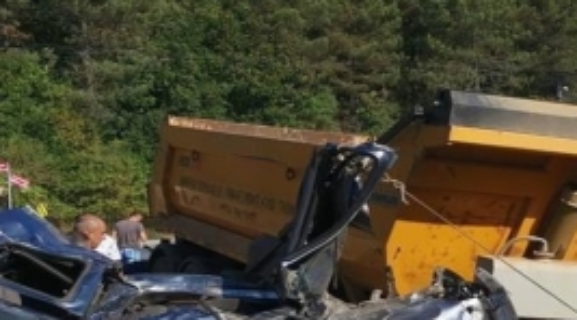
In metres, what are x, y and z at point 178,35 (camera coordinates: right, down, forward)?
(-3.75, -4.24, 39.81)

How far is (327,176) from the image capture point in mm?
5883

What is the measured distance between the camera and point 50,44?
128 feet

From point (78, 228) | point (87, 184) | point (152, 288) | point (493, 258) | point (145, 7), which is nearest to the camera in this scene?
point (152, 288)

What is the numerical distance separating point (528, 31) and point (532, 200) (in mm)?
42236

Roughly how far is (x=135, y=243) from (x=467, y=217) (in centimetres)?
588

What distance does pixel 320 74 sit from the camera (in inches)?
1608

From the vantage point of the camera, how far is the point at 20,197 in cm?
3077

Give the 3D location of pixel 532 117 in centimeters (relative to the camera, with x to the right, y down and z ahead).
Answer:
(138, -24, 648)

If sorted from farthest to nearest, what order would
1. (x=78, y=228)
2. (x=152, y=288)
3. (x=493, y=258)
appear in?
(x=78, y=228) > (x=493, y=258) > (x=152, y=288)

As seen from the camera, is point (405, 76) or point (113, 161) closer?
point (113, 161)

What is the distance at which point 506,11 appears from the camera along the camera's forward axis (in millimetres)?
46079

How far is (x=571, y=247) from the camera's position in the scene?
7005 mm

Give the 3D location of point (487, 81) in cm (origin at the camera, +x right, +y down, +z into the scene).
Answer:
(771, -306, 4453)

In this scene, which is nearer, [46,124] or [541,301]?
[541,301]

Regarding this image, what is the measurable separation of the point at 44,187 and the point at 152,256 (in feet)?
77.2

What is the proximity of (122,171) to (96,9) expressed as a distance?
24.0 feet

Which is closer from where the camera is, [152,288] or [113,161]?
[152,288]

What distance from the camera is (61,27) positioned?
38609mm

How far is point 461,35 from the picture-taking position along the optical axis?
43.9 metres

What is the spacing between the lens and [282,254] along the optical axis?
580 centimetres

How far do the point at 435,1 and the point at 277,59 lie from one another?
7.66 m

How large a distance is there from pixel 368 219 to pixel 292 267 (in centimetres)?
116
